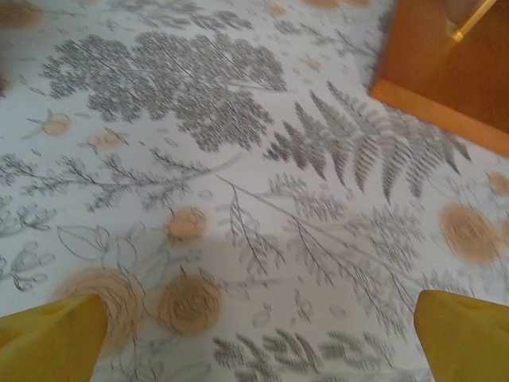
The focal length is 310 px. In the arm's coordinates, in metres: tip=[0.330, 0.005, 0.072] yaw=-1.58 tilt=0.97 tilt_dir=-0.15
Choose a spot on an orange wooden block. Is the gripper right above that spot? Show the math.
Orange wooden block: pixel (453, 72)
Going straight down, the gripper lands at: (234, 329)
Offset right in the picture: about 0.167 m
Offset up in the picture: about 0.186 m
Picture right, in the arm's axes = (cos(yaw), sin(yaw)) = (cos(-1.58), sin(-1.58)) = (-0.009, -1.000)
Picture up, in the arm's axes = (-sin(yaw), cos(yaw)) = (1.000, -0.009)
Move = offset right * picture right + offset up * picture up = 0.167 * (-0.009, -1.000) + 0.186 * (1.000, -0.009) = (0.184, -0.169) m
New position = tip + move = (0.330, 0.005) + (0.184, -0.169) = (0.514, -0.164) m
Distance to move = sqrt(0.184^2 + (-0.169)^2) = 0.250 m
Lined up (within 0.02 m)? 0.250 >= 0.02, so no
